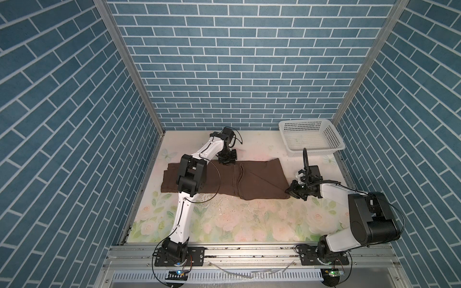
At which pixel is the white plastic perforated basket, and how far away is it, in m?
(301, 137), 1.199 m
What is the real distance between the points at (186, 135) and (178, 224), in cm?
69.3
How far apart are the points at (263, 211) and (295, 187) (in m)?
0.20
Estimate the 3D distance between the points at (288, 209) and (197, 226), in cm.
45.4
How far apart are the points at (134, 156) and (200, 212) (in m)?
0.46
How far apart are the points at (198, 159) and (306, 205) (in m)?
0.61
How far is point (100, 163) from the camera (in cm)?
71.4
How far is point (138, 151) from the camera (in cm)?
99.3
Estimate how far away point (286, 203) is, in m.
0.91
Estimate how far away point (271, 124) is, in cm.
123.2
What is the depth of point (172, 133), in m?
1.23
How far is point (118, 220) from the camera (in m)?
0.82
